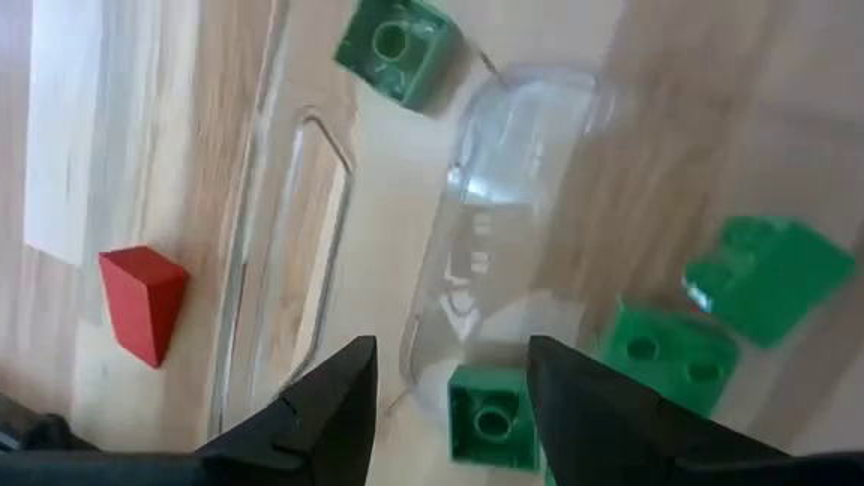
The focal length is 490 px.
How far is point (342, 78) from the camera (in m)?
0.19
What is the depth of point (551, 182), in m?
0.18
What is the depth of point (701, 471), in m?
0.05
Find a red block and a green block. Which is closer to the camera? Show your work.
Red block: pixel (144, 278), depth ≈ 22.0 cm
Green block: pixel (774, 267), depth ≈ 13.0 cm
Comparison: 13.0 < 22.0
Closer: green block
